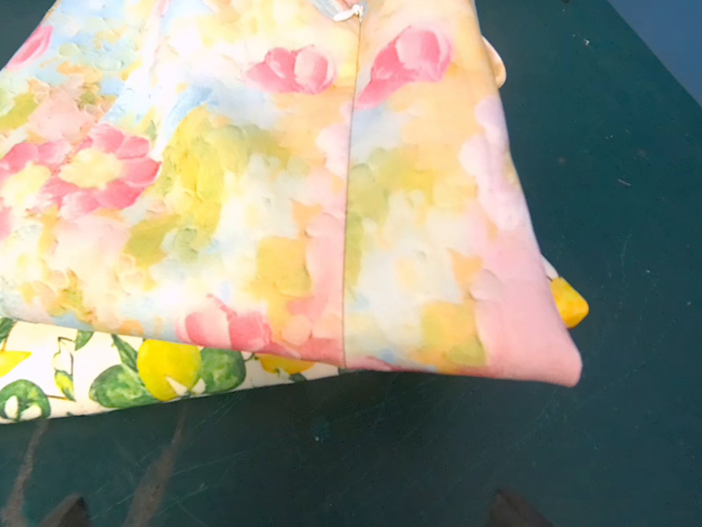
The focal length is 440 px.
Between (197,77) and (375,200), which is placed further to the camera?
(197,77)

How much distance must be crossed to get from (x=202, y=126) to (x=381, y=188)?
0.202 ft

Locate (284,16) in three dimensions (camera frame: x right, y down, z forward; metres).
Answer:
(-0.029, -0.095, 0.180)

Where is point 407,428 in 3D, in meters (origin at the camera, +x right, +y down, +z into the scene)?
(0.019, 0.056, 0.165)

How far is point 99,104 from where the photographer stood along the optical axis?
16.1 cm

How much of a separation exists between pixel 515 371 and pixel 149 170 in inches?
4.96

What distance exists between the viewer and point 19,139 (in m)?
0.145

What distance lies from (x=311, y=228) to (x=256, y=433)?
80mm

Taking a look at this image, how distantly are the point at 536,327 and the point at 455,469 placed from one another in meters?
0.069

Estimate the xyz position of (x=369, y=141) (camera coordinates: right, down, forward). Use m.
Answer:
(0.004, -0.035, 0.136)

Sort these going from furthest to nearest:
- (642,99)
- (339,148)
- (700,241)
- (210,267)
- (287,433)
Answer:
(642,99)
(700,241)
(287,433)
(339,148)
(210,267)

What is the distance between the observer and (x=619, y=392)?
180 millimetres

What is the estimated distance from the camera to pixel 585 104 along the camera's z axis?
0.834ft

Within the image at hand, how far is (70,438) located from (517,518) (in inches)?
5.83

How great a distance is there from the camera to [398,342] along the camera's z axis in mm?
113

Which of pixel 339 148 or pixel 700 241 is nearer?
pixel 339 148

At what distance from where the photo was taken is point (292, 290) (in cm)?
11.3

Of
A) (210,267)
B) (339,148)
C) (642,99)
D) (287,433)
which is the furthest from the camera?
(642,99)

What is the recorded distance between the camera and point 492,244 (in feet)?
0.395

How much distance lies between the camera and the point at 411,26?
0.156m

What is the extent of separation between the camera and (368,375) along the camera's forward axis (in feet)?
0.566

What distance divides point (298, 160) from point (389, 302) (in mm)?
51

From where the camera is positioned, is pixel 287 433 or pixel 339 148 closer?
pixel 339 148
